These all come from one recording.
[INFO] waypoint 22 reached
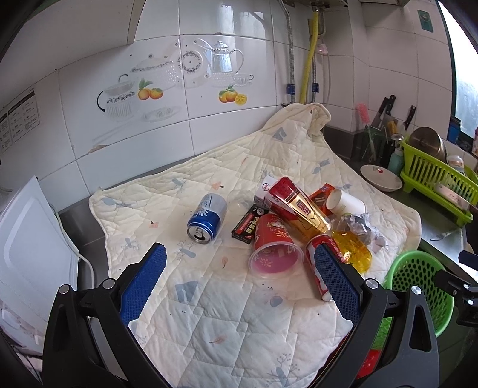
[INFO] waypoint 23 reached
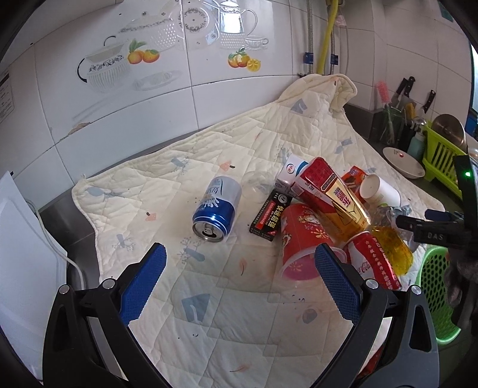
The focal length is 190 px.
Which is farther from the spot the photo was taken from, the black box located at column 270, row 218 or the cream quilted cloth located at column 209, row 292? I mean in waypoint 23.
The black box.
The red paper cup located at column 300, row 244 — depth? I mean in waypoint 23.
About 20.8 centimetres.
